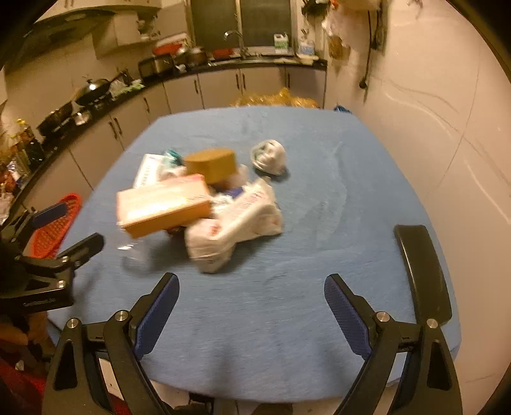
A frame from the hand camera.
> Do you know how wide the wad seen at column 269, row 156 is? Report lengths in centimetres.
6.3 centimetres.
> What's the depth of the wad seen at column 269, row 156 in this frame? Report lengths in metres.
0.305 metres.
